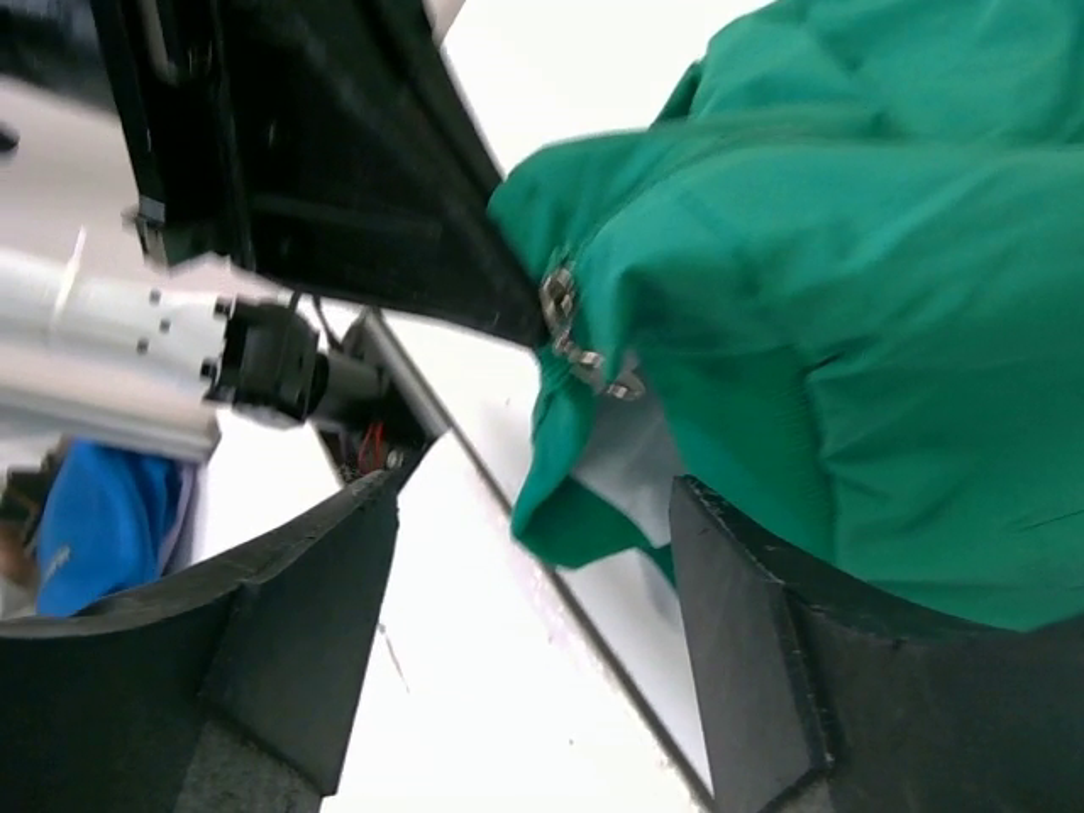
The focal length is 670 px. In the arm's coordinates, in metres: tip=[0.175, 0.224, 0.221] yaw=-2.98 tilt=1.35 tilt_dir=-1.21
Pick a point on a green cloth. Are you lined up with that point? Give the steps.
Green cloth: at (830, 254)
Going straight down, the gripper lands at: (862, 584)
Error right in the picture: about 0.069 m, ignoring height (the point only appears left of the landing spot because of the viewpoint)
Error up in the picture: about 0.036 m
Picture right, in the arm's axes = (cos(yaw), sin(yaw)) = (cos(-2.98), sin(-2.98)) = (-0.987, -0.161)
Picture up, in the arm's axes = (-sin(yaw), cos(yaw)) = (0.161, -0.987)
Move = error right * picture right + error up * picture up = 0.069 * (-0.987, -0.161) + 0.036 * (0.161, -0.987) = (-0.062, -0.047) m
Goal = tip + move = (0.175, 0.224) + (-0.062, -0.047) = (0.113, 0.177) m
Length of the move = sqrt((-0.062)^2 + (-0.047)^2) = 0.078 m
Lined up (within 0.02 m)? 0.078 >= 0.02, so no
